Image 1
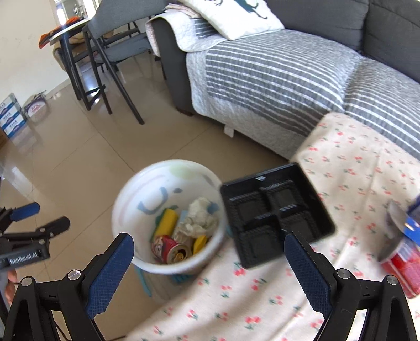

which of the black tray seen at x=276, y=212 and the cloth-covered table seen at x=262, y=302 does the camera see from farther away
The black tray

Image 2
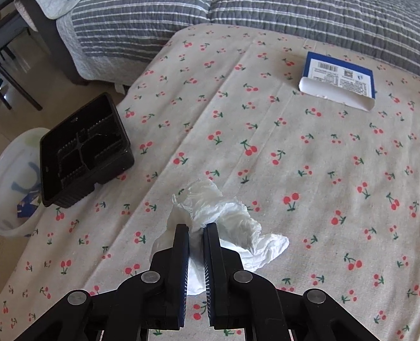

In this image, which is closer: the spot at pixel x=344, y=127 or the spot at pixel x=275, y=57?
The spot at pixel x=344, y=127

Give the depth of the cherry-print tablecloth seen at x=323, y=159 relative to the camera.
20.5 centimeters

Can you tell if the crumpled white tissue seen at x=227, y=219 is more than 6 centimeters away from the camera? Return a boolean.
True

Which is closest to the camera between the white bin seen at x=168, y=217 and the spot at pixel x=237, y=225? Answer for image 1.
The spot at pixel x=237, y=225

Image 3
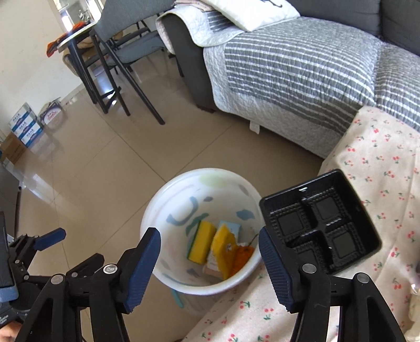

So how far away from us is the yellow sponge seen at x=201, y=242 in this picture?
36.1 centimeters

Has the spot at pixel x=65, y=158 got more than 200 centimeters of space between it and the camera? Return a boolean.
False

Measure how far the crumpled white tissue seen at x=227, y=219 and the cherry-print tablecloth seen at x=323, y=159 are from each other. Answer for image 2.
13.2 centimeters

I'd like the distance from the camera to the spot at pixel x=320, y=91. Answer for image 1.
36.3 centimeters

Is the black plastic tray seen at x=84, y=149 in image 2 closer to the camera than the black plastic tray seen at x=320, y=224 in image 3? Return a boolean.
False

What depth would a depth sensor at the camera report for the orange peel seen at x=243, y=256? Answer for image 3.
35.4 centimeters

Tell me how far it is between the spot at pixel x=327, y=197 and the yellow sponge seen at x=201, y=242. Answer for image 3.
24.8 centimeters

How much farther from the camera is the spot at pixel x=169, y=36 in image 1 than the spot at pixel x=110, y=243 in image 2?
40.0 centimeters

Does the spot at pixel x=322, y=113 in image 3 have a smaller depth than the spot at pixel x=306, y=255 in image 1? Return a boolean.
False

